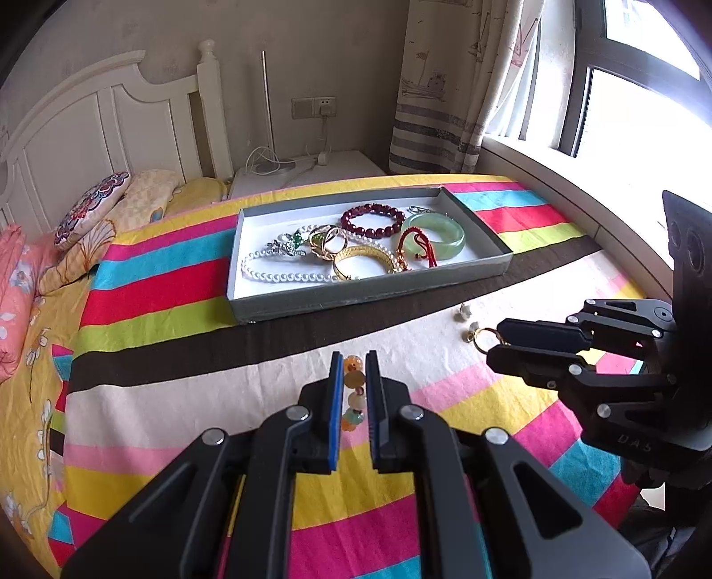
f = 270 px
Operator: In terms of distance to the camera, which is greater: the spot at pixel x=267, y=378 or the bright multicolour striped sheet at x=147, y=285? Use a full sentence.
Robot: Of the spot at pixel x=267, y=378 and the bright multicolour striped sheet at x=147, y=285, the one with the larger depth is the bright multicolour striped sheet at x=147, y=285.
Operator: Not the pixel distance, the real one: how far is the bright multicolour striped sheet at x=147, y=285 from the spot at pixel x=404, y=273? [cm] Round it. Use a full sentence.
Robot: From the bright multicolour striped sheet at x=147, y=285 to the spot at pixel x=404, y=273 it is 30 centimetres.
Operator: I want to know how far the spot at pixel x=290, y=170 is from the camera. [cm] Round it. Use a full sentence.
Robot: The distance between the lens and the spot at pixel x=290, y=170 is 87 centimetres.
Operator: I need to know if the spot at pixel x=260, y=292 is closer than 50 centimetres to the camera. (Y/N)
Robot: Y
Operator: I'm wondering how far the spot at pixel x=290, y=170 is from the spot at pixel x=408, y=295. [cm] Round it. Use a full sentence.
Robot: The distance separating the spot at pixel x=408, y=295 and the spot at pixel x=290, y=170 is roughly 80 centimetres.
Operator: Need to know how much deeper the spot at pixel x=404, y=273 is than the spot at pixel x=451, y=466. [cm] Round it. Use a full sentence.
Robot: Along the optical axis, the spot at pixel x=404, y=273 is offset behind the spot at pixel x=451, y=466 by 18 centimetres.
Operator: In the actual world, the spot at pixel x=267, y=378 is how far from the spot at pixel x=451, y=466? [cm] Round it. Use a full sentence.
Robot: From the spot at pixel x=267, y=378 to the spot at pixel x=451, y=466 it is 17 centimetres.
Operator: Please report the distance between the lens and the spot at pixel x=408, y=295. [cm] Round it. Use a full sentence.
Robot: The spot at pixel x=408, y=295 is at a depth of 26 centimetres.
